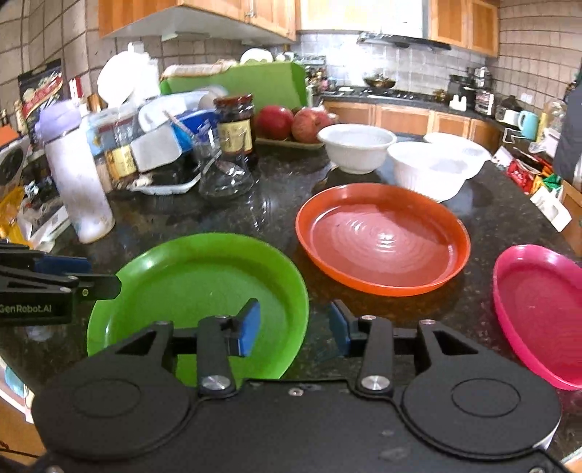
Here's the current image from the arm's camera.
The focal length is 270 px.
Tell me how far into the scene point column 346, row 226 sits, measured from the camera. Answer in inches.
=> 11.7in
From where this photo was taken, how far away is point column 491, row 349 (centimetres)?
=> 16.2cm
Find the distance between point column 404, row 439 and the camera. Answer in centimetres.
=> 3.7cm
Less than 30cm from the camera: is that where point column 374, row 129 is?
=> nope
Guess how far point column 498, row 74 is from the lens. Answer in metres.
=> 1.904m
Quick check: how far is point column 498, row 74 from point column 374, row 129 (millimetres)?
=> 2950mm
